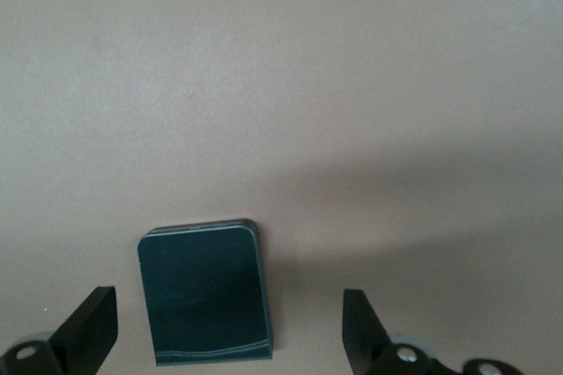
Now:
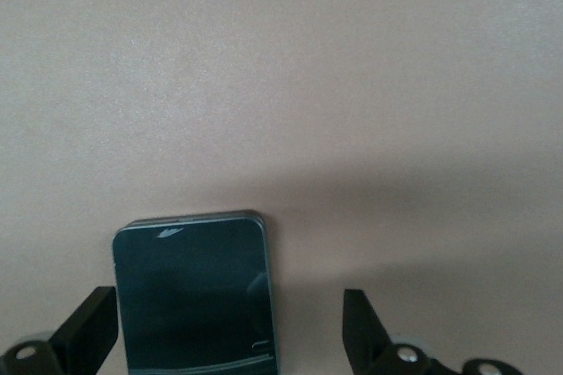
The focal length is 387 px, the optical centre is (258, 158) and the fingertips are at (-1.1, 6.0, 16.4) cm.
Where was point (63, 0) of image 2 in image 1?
[93, 55]
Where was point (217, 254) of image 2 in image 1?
[219, 256]
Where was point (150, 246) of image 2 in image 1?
[167, 249]
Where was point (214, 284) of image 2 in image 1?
[218, 280]
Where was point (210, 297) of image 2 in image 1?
[215, 291]
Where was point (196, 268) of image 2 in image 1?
[203, 267]
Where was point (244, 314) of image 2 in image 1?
[242, 308]
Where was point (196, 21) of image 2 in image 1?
[206, 56]
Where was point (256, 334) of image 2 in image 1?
[253, 324]
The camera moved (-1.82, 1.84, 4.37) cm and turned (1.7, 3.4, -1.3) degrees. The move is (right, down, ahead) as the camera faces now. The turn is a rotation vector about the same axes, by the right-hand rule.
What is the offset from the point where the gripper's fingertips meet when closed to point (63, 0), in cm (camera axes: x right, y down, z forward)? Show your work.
Same point in image 1: (93, 55)
Lens distortion: small
With the camera's turn undone = (93, 55) rotated by (-1.7, -3.4, 1.3) degrees = (69, 61)
Disparity in y = 61 - 0 = 61 px
Pixels from centre = 61 - 158 = -97 px
Depth = (focal length * move down - pixels from centre * move ahead) / disparity = (387 * 1.84 - (-97) * 4.37) / 61 = (712.08 - (-423.89)) / 61 = 1135.97 / 61 = 18.6 cm
Right of the camera ≈ -9.5 cm
Down from the camera ≈ -7.7 cm
From the fingertips = (right, down, depth) - fingertips = (-9.5, -7.7, 18.6) - (-1.1, 6.0, 16.4) = (-8.4, -13.7, 2.2) cm
Between the fingers? no
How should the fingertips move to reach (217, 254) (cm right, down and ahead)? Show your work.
Same point in image 1: (219, 256)
Lens distortion: small
With the camera's turn undone = (219, 256) rotated by (-1.7, -3.4, 1.3) degrees = (193, 268)
Disparity in x = 193 - 217 = -24 px
Pixels from centre = 193 - 258 = -65 px
Depth = (focal length * move right - pixels from centre * move ahead) / disparity = (387 * (-1.82) - (-65) * 4.37) / (-24) = (-704.34 - (-284.05)) / (-24) = -420.29 / (-24) = 17.5 cm
Right of the camera = (x - centre x) * depth / focal length = (217 - 258) * 17.5 / 387 = -1.9 cm
Down from the camera = (y - centre y) * depth / focal length = (254 - 158) * 17.5 / 387 = 4.3 cm
From the fingertips = (right, down, depth) - fingertips = (-1.9, 4.3, 17.5) - (-1.1, 6.0, 16.4) = (-0.8, -1.7, 1.1) cm
Between the fingers? maybe
